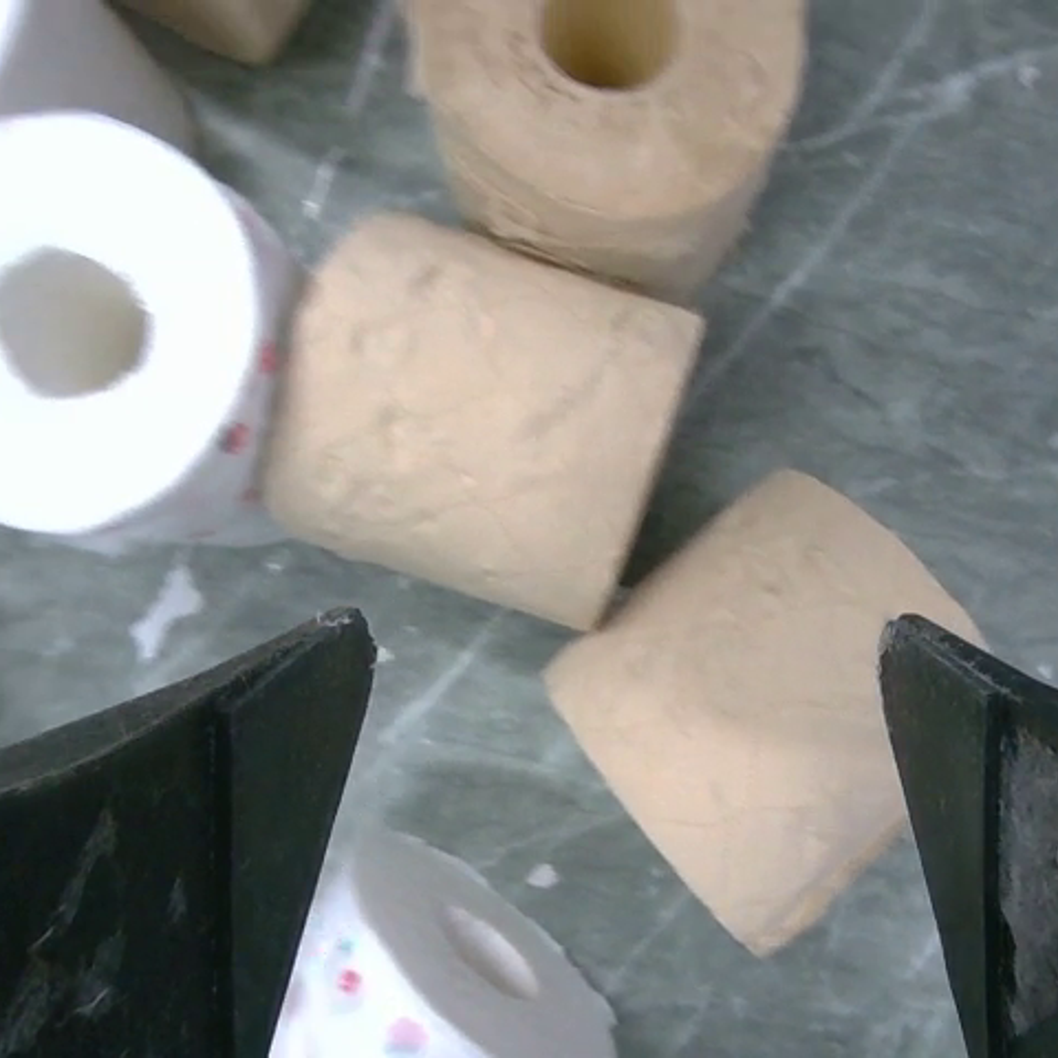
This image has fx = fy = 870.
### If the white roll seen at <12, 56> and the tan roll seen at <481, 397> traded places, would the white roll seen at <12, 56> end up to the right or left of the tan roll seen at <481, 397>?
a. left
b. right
b

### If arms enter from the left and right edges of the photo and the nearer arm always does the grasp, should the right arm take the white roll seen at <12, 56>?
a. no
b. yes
a

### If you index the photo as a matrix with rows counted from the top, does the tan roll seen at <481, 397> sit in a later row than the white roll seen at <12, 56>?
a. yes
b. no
a

